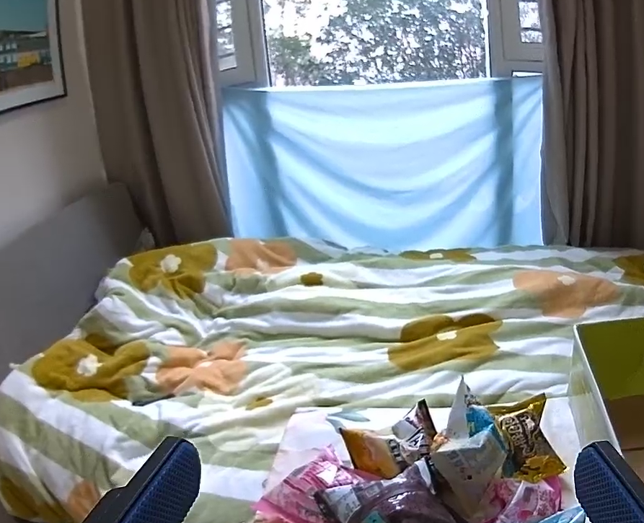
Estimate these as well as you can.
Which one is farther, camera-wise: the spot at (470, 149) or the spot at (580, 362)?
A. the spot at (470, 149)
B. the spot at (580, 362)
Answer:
A.
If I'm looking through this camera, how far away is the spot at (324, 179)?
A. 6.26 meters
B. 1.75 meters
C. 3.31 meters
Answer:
B.
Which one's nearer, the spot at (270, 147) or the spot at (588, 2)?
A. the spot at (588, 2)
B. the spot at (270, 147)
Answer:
A.
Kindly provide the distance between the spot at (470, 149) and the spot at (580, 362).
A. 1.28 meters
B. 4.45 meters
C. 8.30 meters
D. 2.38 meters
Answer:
A.
